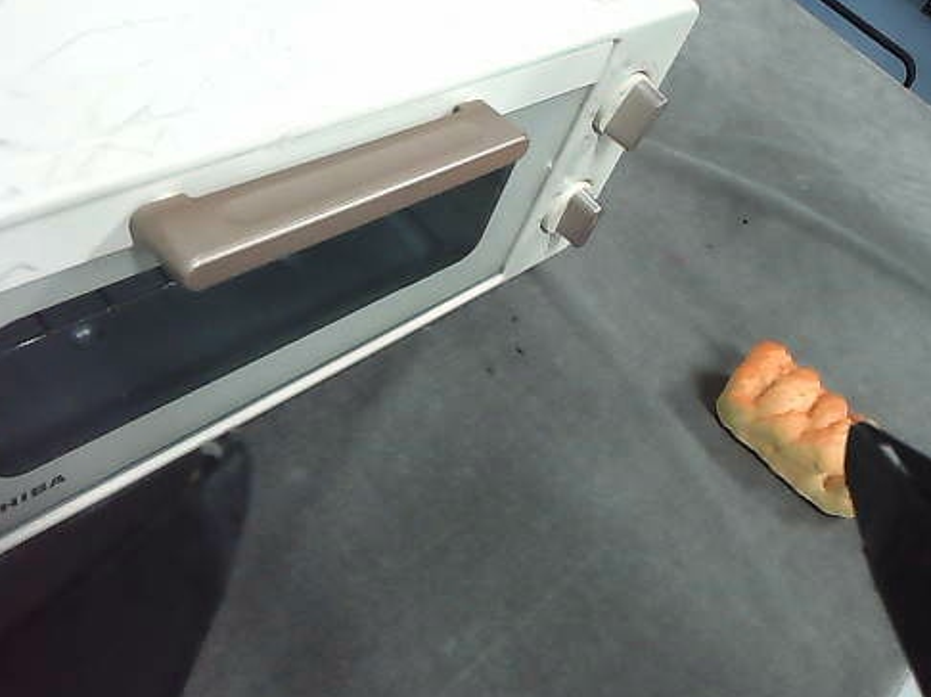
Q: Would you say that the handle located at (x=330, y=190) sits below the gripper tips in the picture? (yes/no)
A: No.
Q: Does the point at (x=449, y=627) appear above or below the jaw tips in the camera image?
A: Below.
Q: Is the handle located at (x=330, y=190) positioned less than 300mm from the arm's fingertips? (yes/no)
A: Yes.
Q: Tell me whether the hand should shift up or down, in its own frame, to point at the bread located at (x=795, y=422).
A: down
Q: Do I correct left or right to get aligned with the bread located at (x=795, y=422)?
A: right
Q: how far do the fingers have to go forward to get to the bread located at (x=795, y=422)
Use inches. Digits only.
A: 12.3
